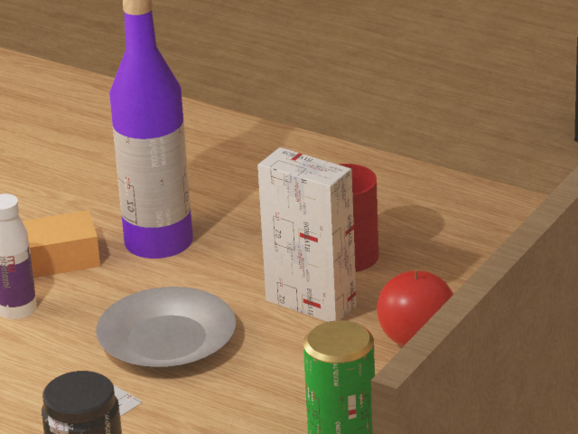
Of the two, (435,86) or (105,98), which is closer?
(105,98)

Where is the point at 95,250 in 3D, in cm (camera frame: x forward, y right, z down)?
(246.0, -20.9, 3.6)

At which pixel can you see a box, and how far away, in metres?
(307,234), 2.319 metres

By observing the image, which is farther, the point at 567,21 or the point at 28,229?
the point at 567,21

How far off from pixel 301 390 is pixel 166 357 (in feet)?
0.486

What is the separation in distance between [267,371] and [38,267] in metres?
0.311

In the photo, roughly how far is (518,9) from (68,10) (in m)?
0.999

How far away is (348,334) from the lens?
2.130m

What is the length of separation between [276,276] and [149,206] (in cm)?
17.0

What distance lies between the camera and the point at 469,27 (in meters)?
4.935

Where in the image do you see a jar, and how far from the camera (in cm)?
(80, 405), 207.0 cm

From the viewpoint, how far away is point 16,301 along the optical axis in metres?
2.382

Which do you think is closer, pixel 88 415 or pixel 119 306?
pixel 88 415

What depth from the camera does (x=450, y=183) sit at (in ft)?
8.479

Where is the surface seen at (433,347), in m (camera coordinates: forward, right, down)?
(1.559, 0.098, 0.089)

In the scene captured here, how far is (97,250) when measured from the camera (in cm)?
246.0

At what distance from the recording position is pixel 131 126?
2.396 m

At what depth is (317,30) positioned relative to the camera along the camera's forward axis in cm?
495.6

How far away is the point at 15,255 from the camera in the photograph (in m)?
2.354
